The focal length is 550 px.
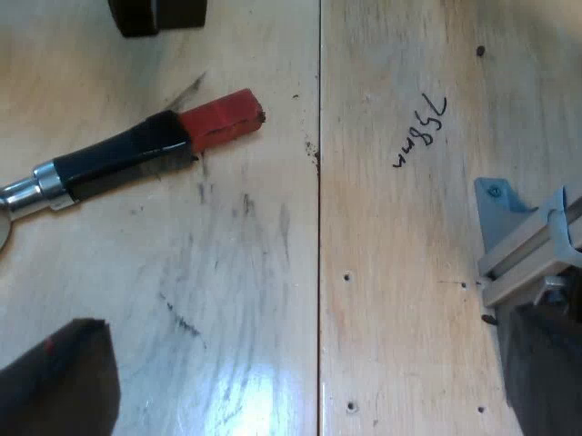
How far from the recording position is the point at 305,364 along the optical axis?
291 millimetres

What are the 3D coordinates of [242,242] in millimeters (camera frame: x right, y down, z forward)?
(-32, 6, 315)

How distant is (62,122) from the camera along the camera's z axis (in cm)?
33.5

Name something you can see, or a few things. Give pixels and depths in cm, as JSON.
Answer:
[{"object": "handle", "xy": [127, 159], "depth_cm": 30.4}, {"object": "wooden table", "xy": [418, 273], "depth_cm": 32.1}, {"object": "metal collar", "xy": [40, 182], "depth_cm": 29.3}]

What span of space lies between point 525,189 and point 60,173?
10.93 inches

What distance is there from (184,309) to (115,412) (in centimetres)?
17.5

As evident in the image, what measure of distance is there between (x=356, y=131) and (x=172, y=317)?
0.166m

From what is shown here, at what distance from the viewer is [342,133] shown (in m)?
0.356

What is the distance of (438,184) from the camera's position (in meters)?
0.349

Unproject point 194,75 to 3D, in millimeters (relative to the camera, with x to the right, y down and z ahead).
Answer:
(-68, -102, 362)

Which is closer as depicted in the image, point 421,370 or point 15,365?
point 15,365

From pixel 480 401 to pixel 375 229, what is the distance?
4.35 inches

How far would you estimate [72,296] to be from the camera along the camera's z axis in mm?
291

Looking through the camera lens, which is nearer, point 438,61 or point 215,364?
point 215,364

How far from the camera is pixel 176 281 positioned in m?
0.301

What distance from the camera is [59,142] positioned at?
329 mm

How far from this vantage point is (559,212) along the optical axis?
0.817 ft

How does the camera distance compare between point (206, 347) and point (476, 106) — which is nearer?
point (206, 347)
